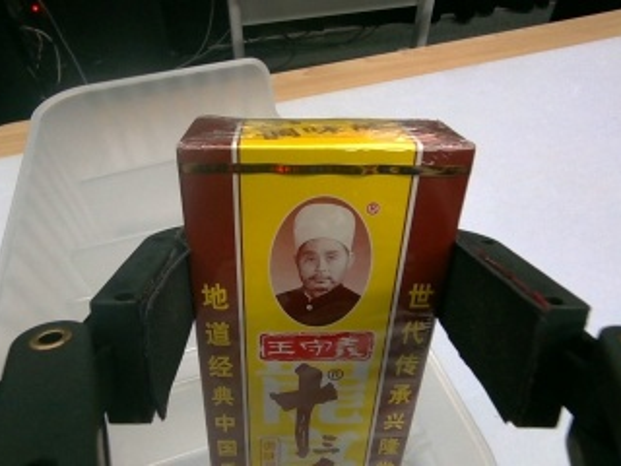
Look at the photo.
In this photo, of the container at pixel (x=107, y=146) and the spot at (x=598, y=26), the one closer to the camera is the container at pixel (x=107, y=146).
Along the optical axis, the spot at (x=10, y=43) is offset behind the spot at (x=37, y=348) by 41.3 inches.
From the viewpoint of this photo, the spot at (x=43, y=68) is 52.1 inches away.
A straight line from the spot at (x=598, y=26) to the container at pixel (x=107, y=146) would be 21.9 inches long.
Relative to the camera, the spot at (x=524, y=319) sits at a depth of 2.8 inches.
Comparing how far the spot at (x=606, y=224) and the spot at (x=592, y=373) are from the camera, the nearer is the spot at (x=592, y=373).
